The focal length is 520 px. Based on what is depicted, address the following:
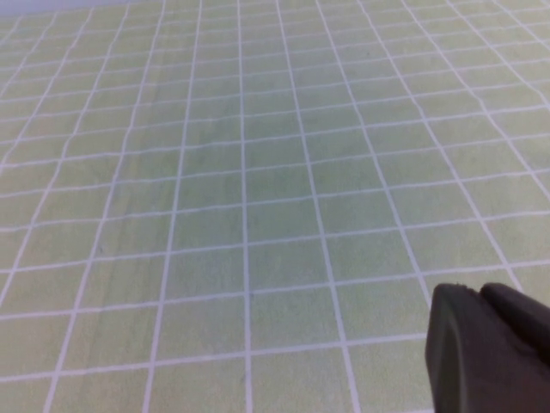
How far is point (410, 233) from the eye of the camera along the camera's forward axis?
0.332 m

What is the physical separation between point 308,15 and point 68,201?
40.1 centimetres

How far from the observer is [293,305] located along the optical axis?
0.973 ft

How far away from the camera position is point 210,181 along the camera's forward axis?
39.9cm

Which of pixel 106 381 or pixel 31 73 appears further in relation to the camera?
pixel 31 73

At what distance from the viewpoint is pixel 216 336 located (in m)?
0.285

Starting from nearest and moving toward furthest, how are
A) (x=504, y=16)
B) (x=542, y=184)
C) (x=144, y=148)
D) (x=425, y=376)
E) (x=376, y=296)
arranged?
(x=425, y=376) → (x=376, y=296) → (x=542, y=184) → (x=144, y=148) → (x=504, y=16)

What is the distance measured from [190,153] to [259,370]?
22.0 centimetres

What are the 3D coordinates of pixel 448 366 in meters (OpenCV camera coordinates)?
(0.032, 0.028, 0.096)

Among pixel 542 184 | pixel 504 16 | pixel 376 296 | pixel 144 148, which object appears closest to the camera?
pixel 376 296

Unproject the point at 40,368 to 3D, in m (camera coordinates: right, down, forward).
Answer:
(-0.124, 0.083, 0.281)

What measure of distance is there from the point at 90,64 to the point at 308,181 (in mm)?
355

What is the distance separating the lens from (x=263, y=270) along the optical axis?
1.049ft

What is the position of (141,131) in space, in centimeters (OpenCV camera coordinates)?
(-11.8, -7.5, 46.9)

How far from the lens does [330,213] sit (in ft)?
1.163

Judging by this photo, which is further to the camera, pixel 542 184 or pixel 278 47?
pixel 278 47

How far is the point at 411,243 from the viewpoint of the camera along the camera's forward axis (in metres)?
0.324

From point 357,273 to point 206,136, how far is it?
20.6 cm

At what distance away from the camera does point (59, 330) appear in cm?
30.0

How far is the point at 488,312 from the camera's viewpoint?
0.097 metres

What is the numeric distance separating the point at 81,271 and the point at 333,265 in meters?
0.161

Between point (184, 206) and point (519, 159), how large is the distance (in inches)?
9.65

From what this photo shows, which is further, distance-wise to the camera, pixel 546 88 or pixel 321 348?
pixel 546 88
